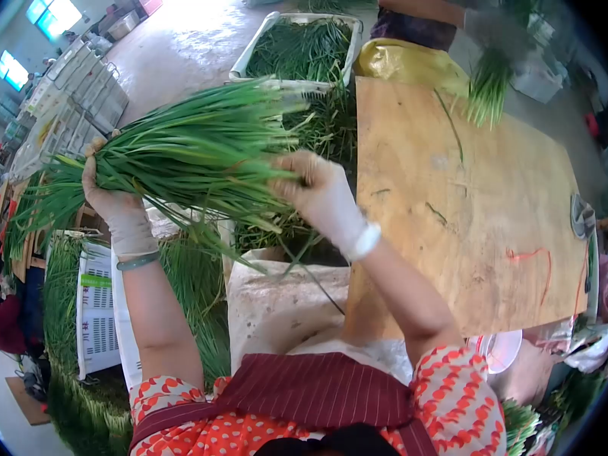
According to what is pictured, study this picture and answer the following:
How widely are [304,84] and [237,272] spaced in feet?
2.14

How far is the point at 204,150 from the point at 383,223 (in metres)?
0.32

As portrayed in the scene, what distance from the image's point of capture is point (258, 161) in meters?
0.23

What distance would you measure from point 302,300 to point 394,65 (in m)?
0.78

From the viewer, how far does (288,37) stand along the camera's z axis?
83.2cm

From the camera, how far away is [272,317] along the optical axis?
0.40m

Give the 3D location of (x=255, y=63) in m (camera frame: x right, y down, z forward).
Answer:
(-0.195, -0.707, 0.804)

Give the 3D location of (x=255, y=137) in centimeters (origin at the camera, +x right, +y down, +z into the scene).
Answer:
(-6.3, -12.0, 28.7)

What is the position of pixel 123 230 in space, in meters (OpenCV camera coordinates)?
(-0.218, 0.004, 0.221)

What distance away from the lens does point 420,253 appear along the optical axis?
0.38m

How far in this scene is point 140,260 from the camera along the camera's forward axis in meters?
0.23

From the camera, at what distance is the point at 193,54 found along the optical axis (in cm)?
140.8

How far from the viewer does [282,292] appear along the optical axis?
0.43 m

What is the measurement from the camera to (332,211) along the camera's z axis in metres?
0.23

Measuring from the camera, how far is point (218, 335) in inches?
25.37
